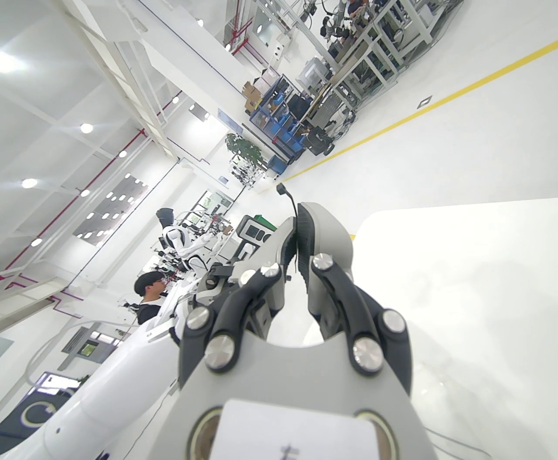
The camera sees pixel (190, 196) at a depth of 6.21 m.
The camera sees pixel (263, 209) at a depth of 4.34 m.
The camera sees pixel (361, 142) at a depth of 2.66 m.
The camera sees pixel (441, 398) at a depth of 0.22 m.
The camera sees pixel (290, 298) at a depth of 1.72 m.
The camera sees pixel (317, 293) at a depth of 0.09 m.
